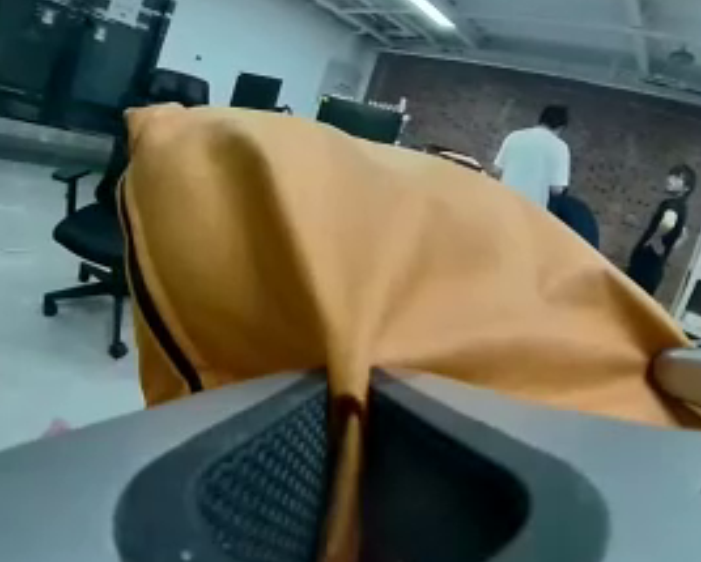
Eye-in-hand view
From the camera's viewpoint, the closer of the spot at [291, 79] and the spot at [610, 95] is the spot at [610, 95].
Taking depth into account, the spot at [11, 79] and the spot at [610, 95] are 5.84 m apart.
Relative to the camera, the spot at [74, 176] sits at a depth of 1.32 m.
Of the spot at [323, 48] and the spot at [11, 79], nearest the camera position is the spot at [11, 79].
